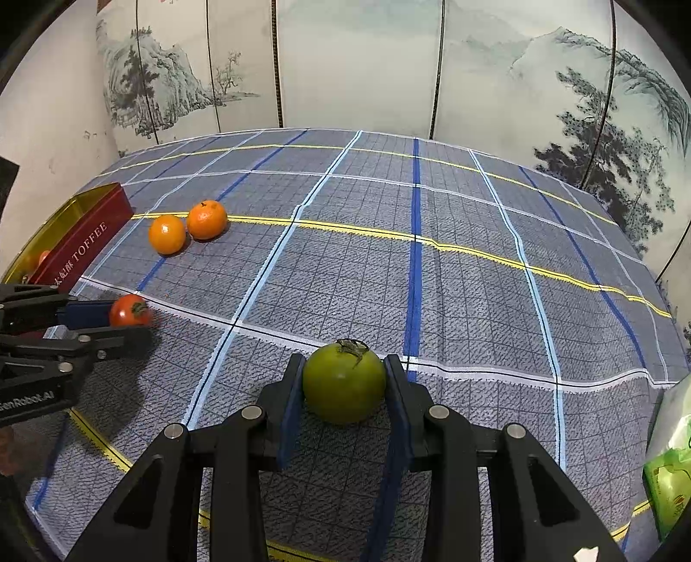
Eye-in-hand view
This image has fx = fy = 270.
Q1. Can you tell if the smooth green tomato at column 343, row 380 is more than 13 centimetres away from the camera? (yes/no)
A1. No

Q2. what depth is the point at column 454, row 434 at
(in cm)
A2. 6.4 centimetres

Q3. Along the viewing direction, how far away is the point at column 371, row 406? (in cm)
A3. 10.0 centimetres

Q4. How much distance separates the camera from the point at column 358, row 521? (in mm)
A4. 82 millimetres

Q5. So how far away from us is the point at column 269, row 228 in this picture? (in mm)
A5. 217 millimetres

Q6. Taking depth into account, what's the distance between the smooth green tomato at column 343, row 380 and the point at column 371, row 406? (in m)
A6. 0.018 metres

